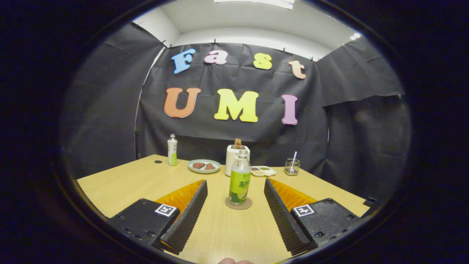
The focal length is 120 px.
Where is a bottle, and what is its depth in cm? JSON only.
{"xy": [240, 180], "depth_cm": 32.2}
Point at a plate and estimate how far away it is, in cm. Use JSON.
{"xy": [200, 171], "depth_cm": 57.3}
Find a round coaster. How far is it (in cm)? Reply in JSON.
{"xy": [246, 204], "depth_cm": 32.5}
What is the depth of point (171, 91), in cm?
82.5
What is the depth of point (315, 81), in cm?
94.6
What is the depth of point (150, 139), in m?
0.790
